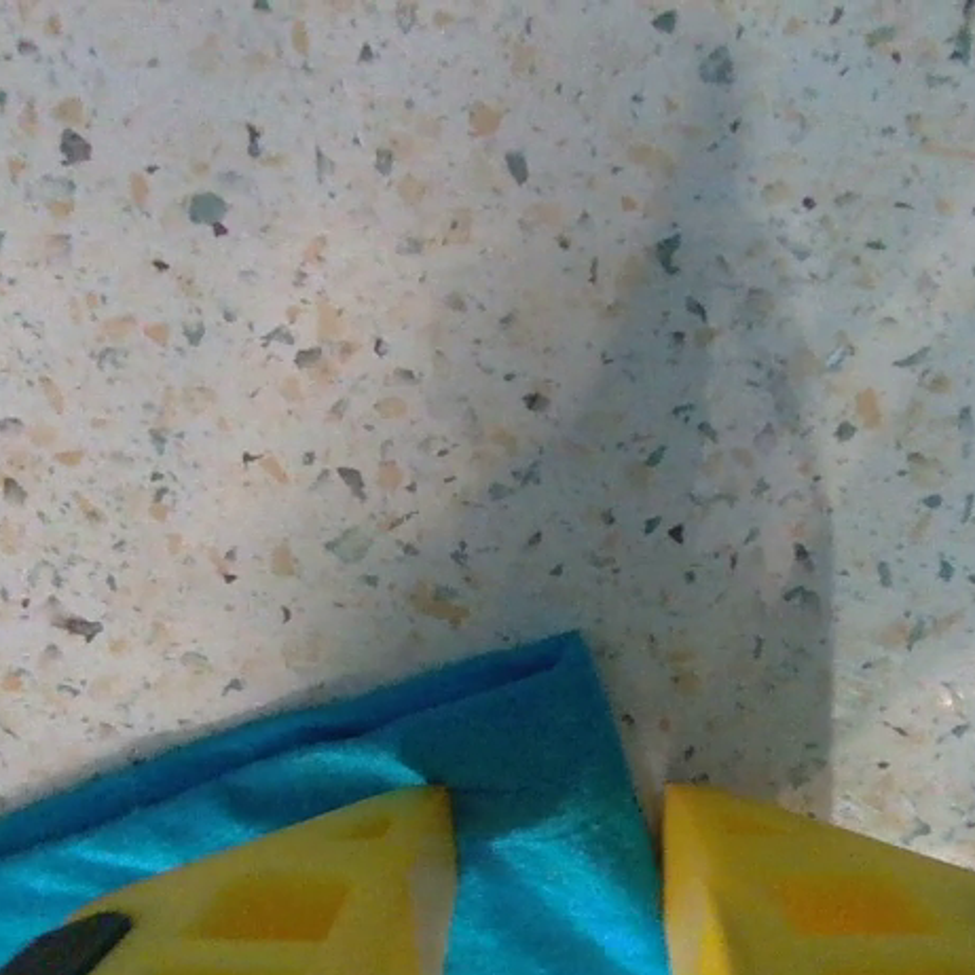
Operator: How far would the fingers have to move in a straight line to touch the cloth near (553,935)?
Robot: Roughly 0.5 in.
